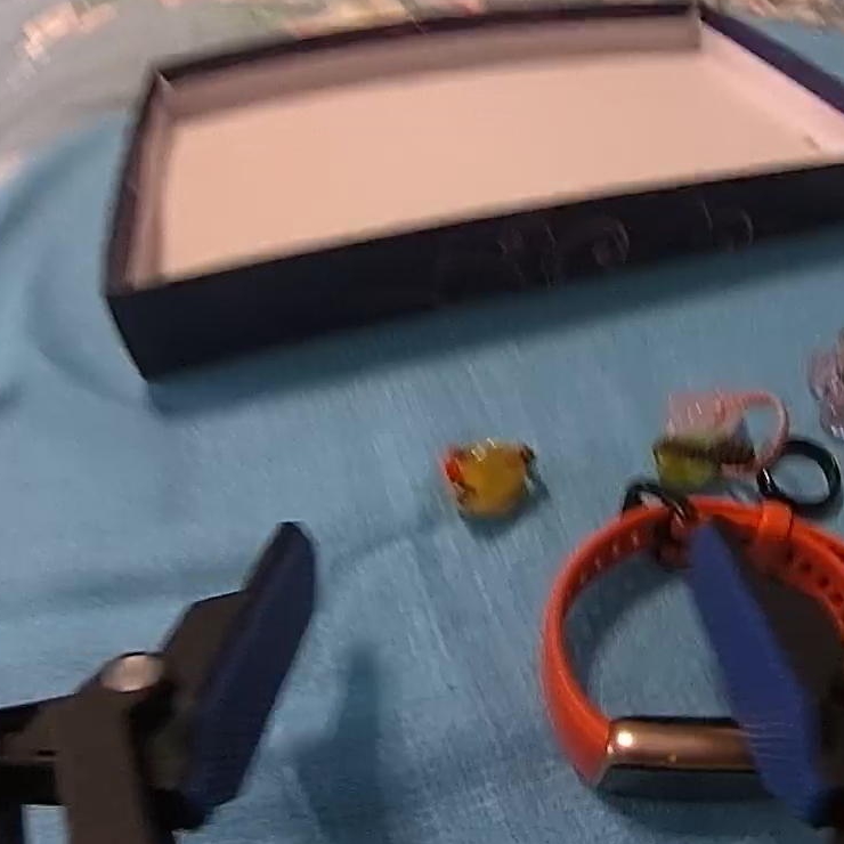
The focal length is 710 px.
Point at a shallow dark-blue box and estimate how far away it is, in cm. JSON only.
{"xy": [512, 277], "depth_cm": 20.3}
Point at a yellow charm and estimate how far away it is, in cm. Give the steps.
Position in the image: (489, 484)
Endpoints: (448, 487), (536, 475)
Size in pixels = √((536 - 448)² + (487 - 475)²) = 89 px
Physical size ≈ 2.0 cm
Distance = focal length · physical size / size in pixels = 710 · 2.0 / 89 = 16.0 cm
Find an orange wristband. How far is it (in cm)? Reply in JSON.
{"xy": [556, 665], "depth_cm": 11.5}
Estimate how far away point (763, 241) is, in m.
0.231
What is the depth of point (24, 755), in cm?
5.7
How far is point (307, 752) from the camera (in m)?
0.112
